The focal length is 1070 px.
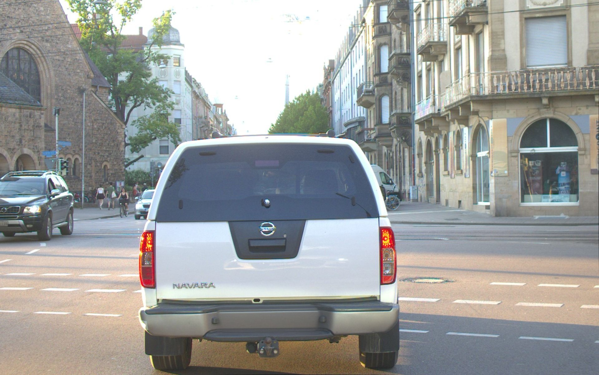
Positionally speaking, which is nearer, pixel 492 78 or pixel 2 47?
pixel 492 78

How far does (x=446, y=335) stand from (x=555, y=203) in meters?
32.3

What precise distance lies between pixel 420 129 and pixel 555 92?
25230 millimetres

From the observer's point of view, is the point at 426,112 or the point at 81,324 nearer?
the point at 81,324

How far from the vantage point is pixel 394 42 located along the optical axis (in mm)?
76297

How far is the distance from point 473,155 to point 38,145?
32995 millimetres

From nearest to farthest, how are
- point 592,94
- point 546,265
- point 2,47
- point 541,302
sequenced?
point 541,302
point 546,265
point 592,94
point 2,47

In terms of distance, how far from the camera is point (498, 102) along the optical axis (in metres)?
41.6

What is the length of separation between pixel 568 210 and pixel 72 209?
20.1m

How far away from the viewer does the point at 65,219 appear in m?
28.3

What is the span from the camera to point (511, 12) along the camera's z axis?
41.5 metres

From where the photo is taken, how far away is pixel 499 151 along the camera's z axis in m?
42.3

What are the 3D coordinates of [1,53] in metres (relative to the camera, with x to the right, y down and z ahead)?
(-21.52, -9.35, 77.56)

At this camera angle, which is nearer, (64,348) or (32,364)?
(32,364)

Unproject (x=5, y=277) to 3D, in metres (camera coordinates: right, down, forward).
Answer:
(-4.45, 1.42, 16.29)

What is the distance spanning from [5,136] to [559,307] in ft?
195

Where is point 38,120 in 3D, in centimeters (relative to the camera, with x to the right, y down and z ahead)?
(-1693, -408, 6988)

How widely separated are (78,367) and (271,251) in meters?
2.32

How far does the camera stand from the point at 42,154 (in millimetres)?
70281

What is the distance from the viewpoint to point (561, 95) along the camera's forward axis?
40.5 meters

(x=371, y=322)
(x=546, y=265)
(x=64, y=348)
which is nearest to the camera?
(x=371, y=322)

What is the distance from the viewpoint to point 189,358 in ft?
25.3

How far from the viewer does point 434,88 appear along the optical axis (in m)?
60.7
